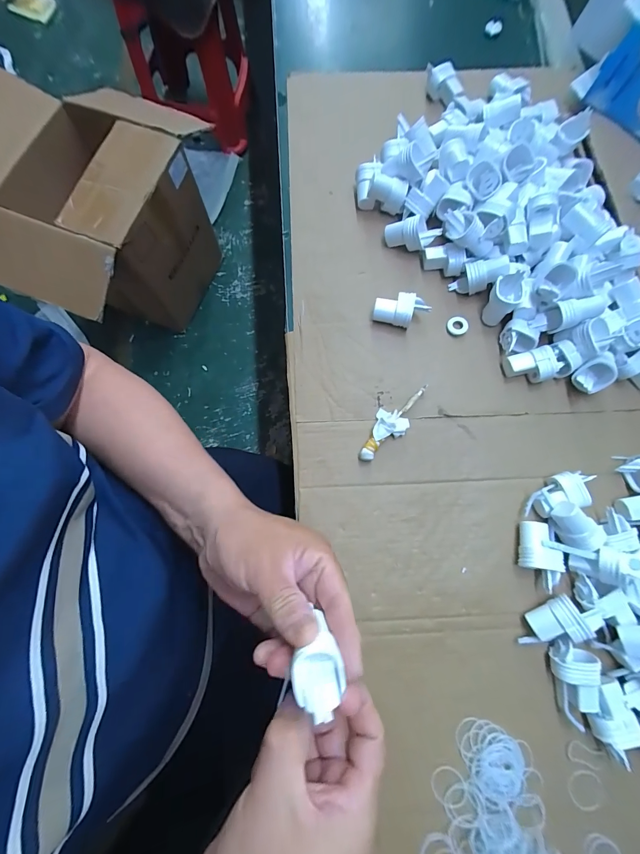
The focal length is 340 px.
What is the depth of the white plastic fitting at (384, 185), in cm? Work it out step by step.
Endpoints: (373, 159), (373, 209)
True span ≈ 6.2 cm
Apparent span = 209 - 159 = 50 px
Distance = focal length · true span / apparent span = 340 · 6.2 / 50 = 42.2 cm
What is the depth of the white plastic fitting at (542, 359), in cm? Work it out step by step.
Endpoints: (503, 373), (581, 355)
True span ≈ 8.7 cm
Apparent span = √((581 - 503)² + (373 - 355)²) = 80 px
Distance = focal length · true span / apparent span = 340 · 8.7 / 80 = 37.0 cm
